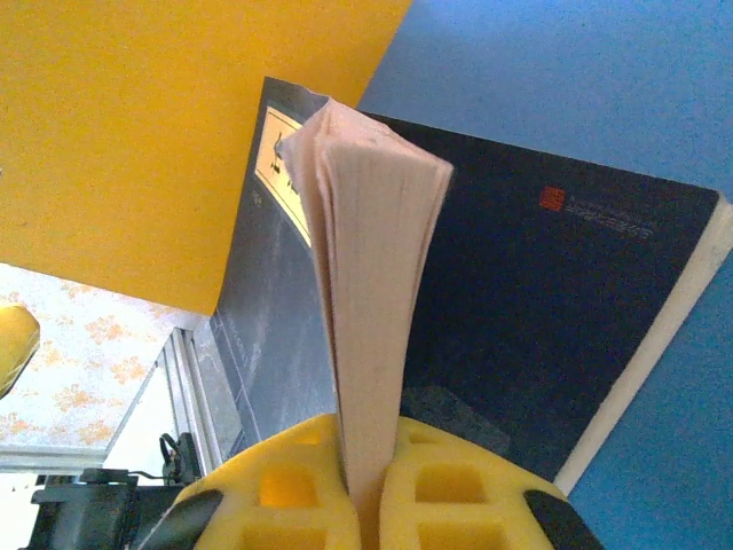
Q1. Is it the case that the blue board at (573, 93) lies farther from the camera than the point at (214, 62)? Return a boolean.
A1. false

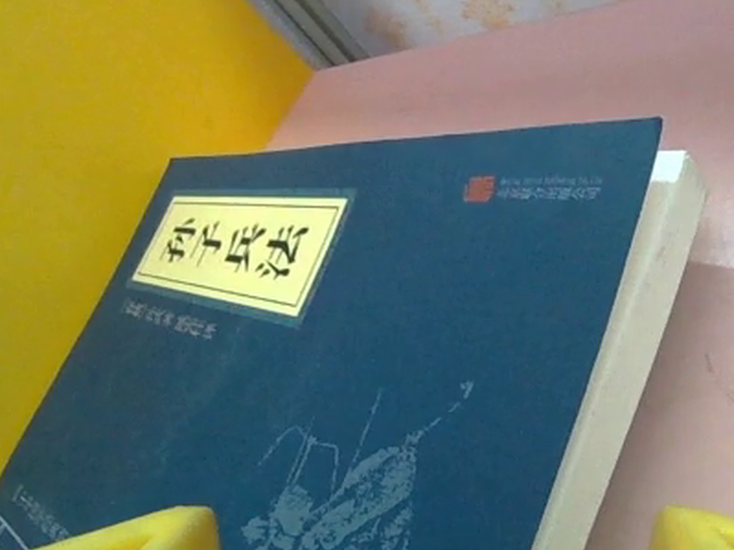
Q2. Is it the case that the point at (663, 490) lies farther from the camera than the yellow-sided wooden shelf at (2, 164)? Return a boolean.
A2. false

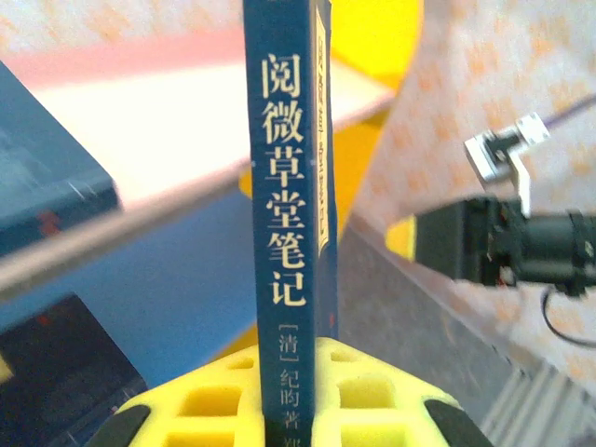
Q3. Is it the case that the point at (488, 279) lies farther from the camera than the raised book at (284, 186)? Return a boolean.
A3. true

